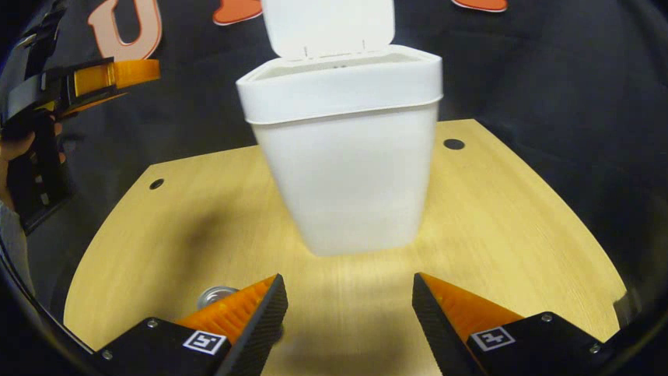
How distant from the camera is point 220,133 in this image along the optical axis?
1.994 ft

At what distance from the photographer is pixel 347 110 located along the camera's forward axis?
19.3 cm

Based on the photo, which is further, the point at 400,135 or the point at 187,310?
the point at 187,310

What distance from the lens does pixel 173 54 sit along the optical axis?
399 millimetres

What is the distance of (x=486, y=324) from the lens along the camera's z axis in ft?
0.255

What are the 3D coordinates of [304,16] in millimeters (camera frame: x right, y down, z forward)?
(-44, -265, 265)

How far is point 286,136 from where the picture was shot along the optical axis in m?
0.212

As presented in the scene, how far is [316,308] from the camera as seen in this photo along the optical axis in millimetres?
276

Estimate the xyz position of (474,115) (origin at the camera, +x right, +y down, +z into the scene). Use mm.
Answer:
(398, -228, 597)

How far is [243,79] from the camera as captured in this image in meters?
0.200

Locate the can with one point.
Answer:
(216, 296)

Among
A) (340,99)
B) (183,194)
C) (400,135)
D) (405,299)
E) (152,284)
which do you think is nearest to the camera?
(340,99)

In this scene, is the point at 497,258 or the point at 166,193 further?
the point at 166,193

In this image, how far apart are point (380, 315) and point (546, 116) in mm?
693

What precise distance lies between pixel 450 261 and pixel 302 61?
385 mm

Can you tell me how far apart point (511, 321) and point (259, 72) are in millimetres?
315

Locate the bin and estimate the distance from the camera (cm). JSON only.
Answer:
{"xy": [344, 176], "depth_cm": 24.5}

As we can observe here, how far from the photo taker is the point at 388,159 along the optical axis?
0.234 metres

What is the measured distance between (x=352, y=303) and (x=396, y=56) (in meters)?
0.374
